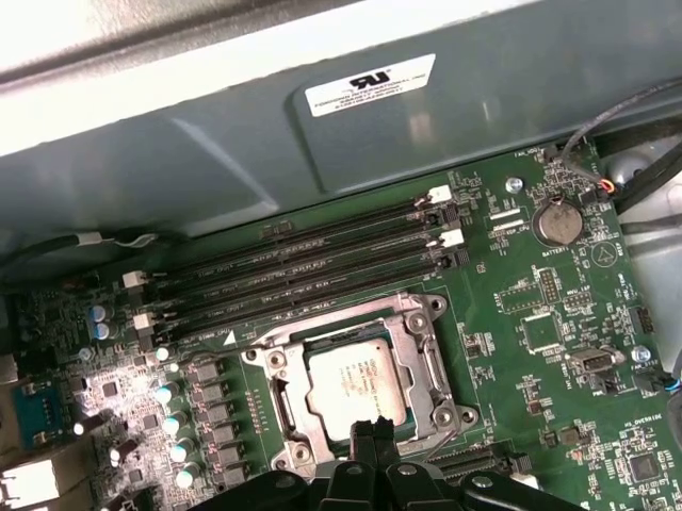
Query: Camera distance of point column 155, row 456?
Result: approximately 20.8 centimeters
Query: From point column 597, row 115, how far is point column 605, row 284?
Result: approximately 7.9 centimeters
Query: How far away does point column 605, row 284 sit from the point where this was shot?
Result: approximately 20.1 centimeters
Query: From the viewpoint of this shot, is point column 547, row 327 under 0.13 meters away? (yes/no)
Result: no
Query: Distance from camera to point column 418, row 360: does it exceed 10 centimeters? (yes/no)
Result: yes
